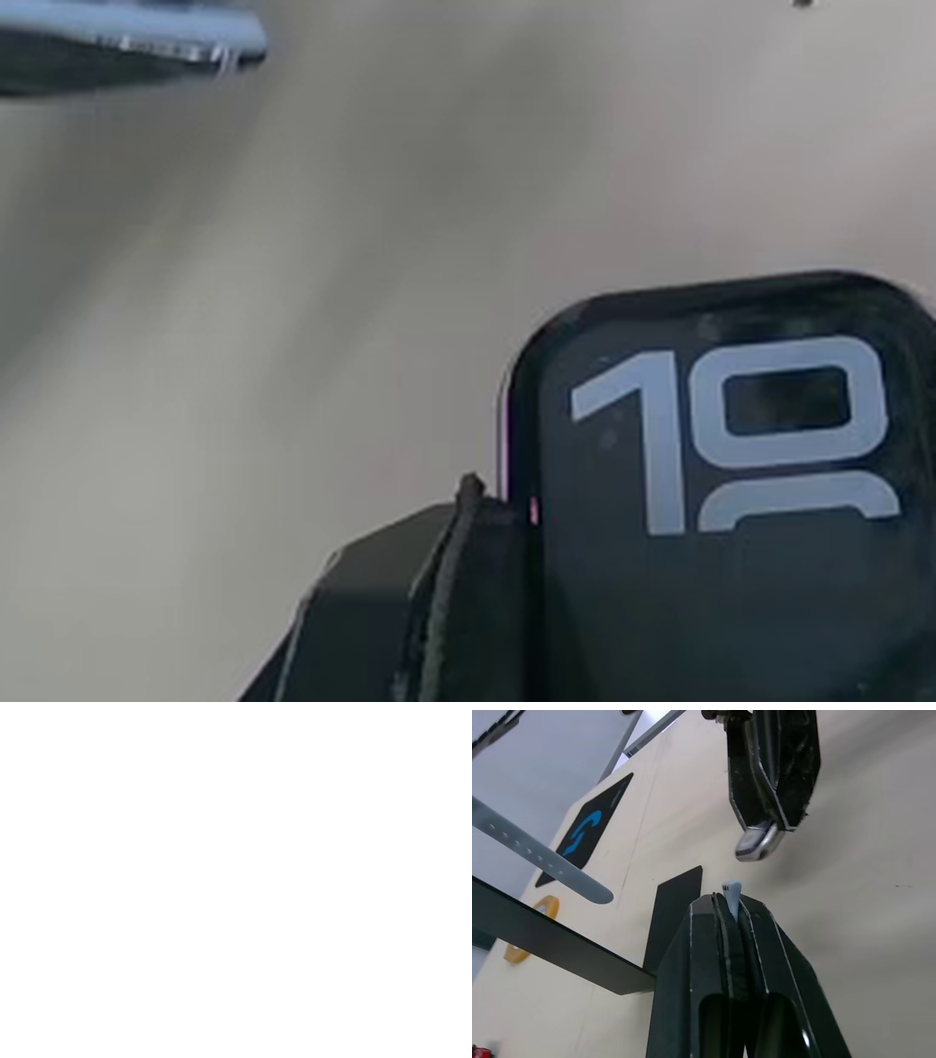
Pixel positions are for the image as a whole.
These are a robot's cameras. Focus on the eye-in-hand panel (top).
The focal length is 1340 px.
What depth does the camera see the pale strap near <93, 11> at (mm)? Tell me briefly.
The depth of the pale strap near <93, 11> is 112 millimetres.
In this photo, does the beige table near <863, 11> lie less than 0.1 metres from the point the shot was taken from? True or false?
False
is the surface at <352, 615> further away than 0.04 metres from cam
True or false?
True
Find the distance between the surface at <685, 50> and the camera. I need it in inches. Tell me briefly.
Looking through the camera, the surface at <685, 50> is about 7.3 inches away.
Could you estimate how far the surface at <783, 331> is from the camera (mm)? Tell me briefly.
The distance between the lens and the surface at <783, 331> is 96 millimetres.
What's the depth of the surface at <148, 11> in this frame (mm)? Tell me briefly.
Looking through the camera, the surface at <148, 11> is about 112 millimetres away.
